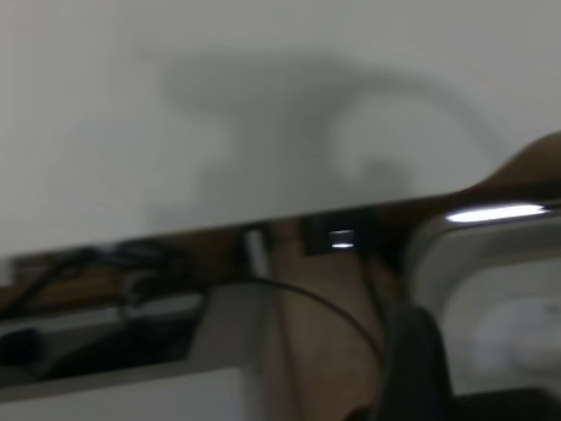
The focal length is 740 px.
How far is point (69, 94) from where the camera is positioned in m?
0.395

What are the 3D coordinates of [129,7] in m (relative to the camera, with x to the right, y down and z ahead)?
(-0.078, -0.105, 0.385)

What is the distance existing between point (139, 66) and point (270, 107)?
0.072 m

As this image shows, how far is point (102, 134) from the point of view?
399 mm

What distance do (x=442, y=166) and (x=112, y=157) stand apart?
0.579ft

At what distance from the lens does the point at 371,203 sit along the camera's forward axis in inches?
15.86

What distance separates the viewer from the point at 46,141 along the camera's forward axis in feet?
1.315

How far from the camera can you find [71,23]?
1.272ft

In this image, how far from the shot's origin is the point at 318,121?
393mm

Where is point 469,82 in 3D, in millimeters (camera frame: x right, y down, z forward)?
(99, -67, 387)

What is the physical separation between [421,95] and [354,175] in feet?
0.181

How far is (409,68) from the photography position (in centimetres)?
38.7

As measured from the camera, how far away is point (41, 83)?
0.395 metres

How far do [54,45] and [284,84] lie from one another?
0.396 ft

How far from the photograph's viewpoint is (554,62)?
0.384 meters

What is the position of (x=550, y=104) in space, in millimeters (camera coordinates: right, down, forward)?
(142, -56, 388)

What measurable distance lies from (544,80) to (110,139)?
0.756ft
